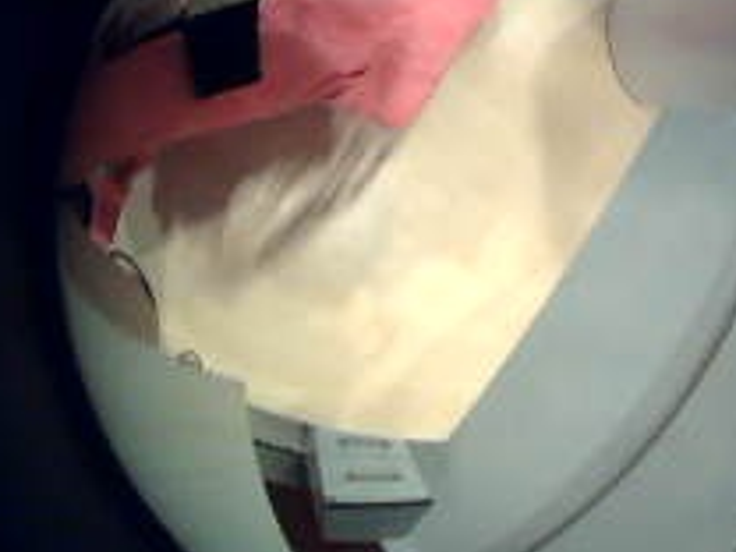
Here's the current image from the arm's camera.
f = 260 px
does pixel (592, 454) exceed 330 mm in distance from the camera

yep

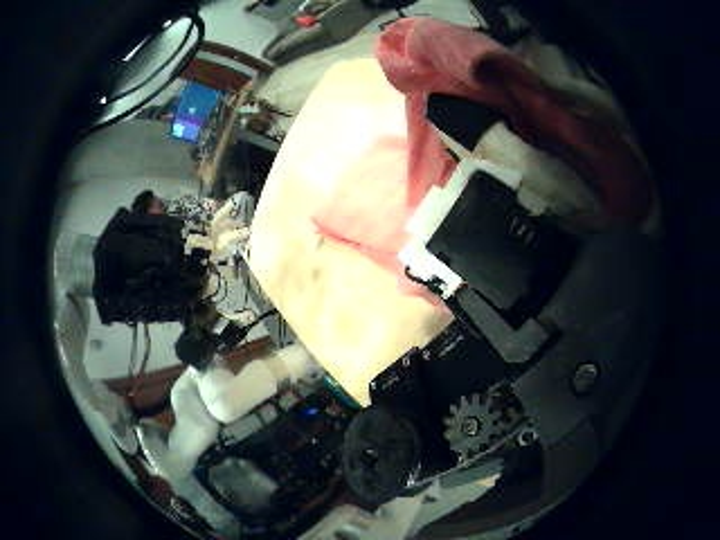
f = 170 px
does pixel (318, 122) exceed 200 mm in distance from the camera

yep

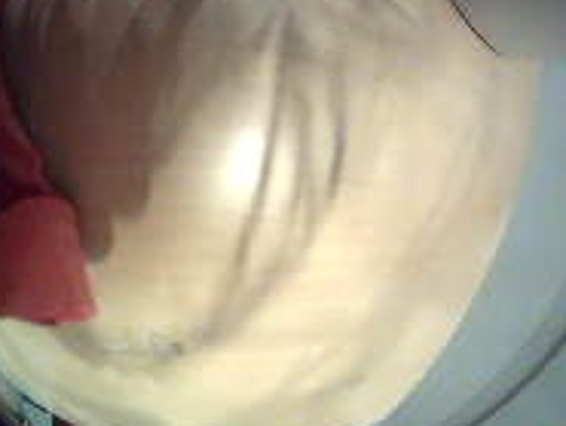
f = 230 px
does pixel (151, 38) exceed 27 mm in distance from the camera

yep

